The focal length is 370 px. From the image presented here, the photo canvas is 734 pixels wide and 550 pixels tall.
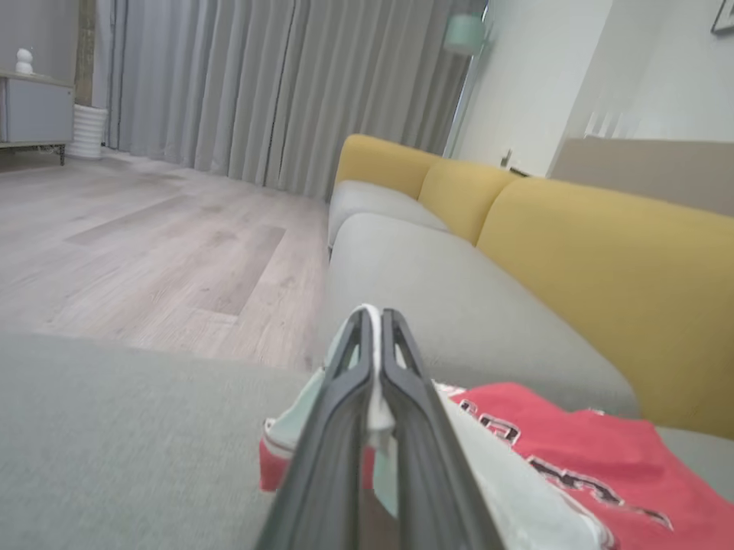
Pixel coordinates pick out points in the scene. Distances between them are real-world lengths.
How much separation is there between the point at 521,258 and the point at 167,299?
1158 millimetres

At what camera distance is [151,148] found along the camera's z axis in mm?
3282

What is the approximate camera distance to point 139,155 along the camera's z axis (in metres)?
3.276

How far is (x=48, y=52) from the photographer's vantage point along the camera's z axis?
239.1cm

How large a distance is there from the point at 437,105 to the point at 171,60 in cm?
225.3

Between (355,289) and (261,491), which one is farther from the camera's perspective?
(355,289)

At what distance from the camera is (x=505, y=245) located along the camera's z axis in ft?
4.538

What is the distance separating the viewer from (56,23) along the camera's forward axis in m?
2.394

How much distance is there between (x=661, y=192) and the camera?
1.134 m

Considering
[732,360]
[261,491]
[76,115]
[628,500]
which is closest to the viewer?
[261,491]

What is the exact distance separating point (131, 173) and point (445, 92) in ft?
8.542

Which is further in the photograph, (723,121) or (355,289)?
(723,121)

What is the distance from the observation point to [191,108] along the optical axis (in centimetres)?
321.7

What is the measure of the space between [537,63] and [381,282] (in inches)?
78.79

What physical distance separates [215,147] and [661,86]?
3.141 metres

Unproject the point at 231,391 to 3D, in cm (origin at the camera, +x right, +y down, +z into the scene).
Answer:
(-12.2, 10.6, 33.5)

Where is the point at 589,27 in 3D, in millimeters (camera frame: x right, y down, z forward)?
(1007, -1124, 1679)

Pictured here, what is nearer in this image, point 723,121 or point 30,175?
point 723,121

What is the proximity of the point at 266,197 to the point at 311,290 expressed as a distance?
1.694m

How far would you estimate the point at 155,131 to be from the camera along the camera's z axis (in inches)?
127.64

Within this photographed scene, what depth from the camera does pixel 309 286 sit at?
5.087 feet

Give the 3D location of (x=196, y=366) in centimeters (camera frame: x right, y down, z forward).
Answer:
(-16.3, 8.8, 35.8)

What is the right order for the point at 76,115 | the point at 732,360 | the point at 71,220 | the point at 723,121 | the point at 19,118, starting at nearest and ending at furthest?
the point at 732,360
the point at 723,121
the point at 71,220
the point at 19,118
the point at 76,115
